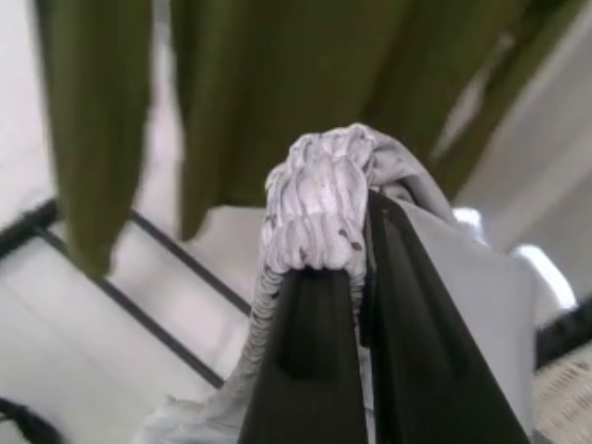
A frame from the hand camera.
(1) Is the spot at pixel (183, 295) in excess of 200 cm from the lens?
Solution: no
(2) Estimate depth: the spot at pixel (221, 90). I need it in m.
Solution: 0.467
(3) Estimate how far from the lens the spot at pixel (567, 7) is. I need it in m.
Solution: 0.492
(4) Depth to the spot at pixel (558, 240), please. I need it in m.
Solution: 1.252
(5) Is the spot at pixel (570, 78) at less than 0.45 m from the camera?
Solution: no
